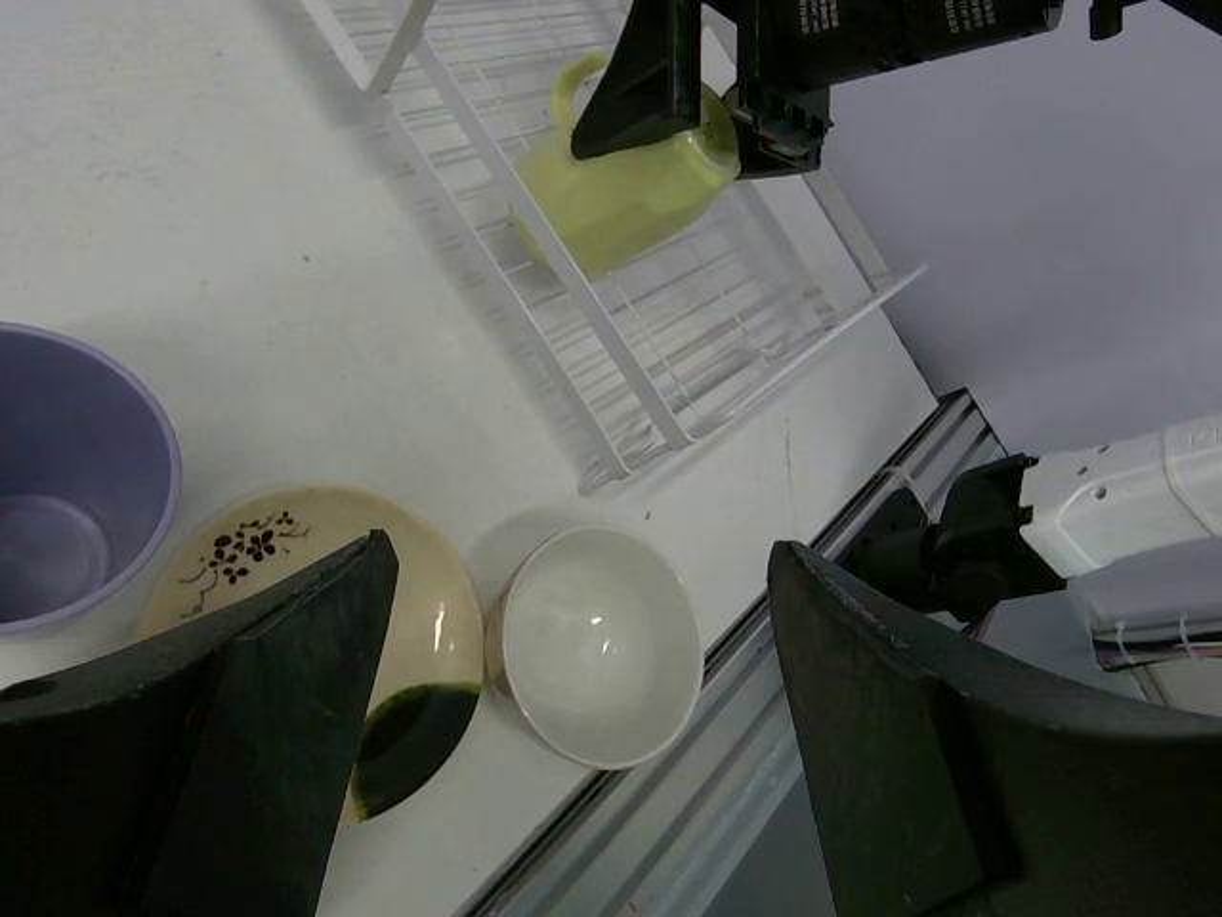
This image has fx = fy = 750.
Q1. To put the lavender tumbler at the image centre by turning the camera, should the camera turn right or left?
A1. Left.

Q2. A vertical line starts at the photo's centre and slides sideways. To reach a side edge without ever crossing the lavender tumbler, which way should it slide, right or left?
A2. Right.

